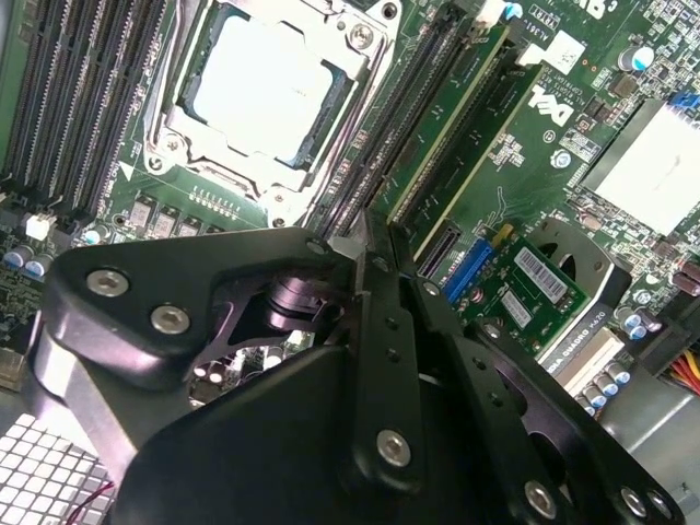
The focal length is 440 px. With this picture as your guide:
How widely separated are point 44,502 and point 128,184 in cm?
12.8

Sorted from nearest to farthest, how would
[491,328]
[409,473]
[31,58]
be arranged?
[409,473] → [491,328] → [31,58]

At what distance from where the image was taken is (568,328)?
0.14 m

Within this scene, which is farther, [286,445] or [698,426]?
[698,426]

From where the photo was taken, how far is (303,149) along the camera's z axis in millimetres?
173

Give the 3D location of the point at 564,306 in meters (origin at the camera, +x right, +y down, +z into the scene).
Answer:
(0.069, 0.015, 0.137)

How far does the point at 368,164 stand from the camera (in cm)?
18.1

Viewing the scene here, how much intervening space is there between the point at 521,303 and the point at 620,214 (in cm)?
8.1

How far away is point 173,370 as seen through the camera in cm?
6.9

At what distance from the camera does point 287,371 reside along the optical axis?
0.261 ft

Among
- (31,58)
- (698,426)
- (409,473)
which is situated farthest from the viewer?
(698,426)

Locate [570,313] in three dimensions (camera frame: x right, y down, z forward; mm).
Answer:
(70, 17, 135)

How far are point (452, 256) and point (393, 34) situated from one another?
0.10 metres

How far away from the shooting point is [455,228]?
0.617 feet

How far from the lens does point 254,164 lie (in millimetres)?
175

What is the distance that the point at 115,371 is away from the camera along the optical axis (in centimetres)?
6.8

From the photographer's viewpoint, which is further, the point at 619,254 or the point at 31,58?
the point at 619,254

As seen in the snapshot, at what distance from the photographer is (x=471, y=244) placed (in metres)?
0.20

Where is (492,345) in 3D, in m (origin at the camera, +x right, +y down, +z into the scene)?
(0.039, 0.023, 0.116)

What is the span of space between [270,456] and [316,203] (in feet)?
0.45

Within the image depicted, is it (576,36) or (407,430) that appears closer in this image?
(407,430)

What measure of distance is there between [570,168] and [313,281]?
135 mm

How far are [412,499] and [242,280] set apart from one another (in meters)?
0.06
